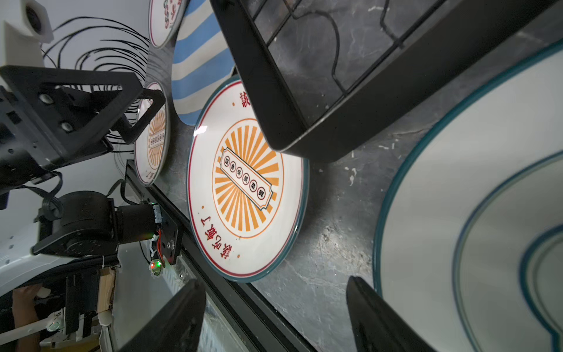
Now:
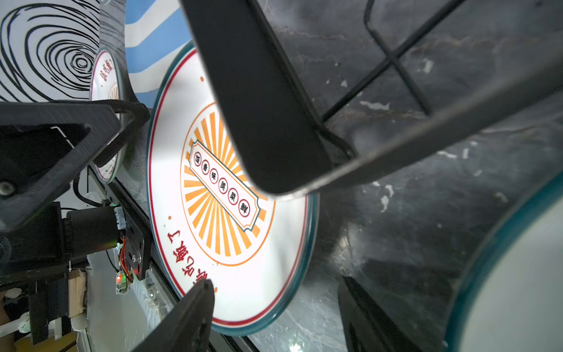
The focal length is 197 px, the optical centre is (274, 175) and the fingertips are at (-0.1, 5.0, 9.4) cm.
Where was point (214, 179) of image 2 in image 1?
[239, 174]
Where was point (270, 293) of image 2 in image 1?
[278, 247]
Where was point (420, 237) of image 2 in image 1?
[372, 199]
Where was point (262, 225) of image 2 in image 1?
[274, 203]
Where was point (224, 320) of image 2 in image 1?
[244, 273]
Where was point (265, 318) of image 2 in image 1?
[274, 263]
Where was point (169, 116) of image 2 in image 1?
[206, 130]
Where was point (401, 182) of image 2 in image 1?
[360, 166]
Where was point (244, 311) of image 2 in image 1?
[259, 264]
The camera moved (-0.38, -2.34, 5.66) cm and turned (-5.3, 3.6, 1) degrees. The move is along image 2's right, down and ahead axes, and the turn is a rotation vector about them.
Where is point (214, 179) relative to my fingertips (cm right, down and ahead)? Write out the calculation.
Match in image 1: (239, 174)
Lens distortion: small, but non-square pixels can throw off triangulation
Depth by eye ≈ 16.7 cm
Right of the camera = (x − centre x) × depth / focal length = (214 − 274) × 16.7 / 197 = -5.1 cm
Down from the camera = (y − centre y) × depth / focal length = (179 − 175) × 16.7 / 197 = 0.3 cm
Offset = (right, down, depth) − fingertips = (-5.1, 0.3, 16.7) − (-0.1, 5.0, 9.4) = (-5.0, -4.7, 7.3) cm
Between the fingers? no
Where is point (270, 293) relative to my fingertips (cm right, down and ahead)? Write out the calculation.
Match in image 1: (278, 247)
Lens distortion: small
Corrected for the turn = (278, 247) rotated by (5.3, -3.6, -1) degrees = (267, 227)
Shift in y = 227 − 293 = -66 px
Pixels from centre = 227 − 175 = 52 px
Depth = (focal length × move down − pixels from centre × move ahead) / shift = (197 × (-2.34) − 52 × 5.66) / (-66) = (-460.98 − 294.32) / (-66) = -755.3 / (-66) = 11.4 cm
Right of the camera ≈ -0.3 cm
Down from the camera ≈ 6.4 cm
Offset = (right, down, depth) − fingertips = (-0.3, 6.4, 11.4) − (-0.1, 5.0, 9.4) = (-0.2, 1.4, 2.0) cm
Between the fingers? no
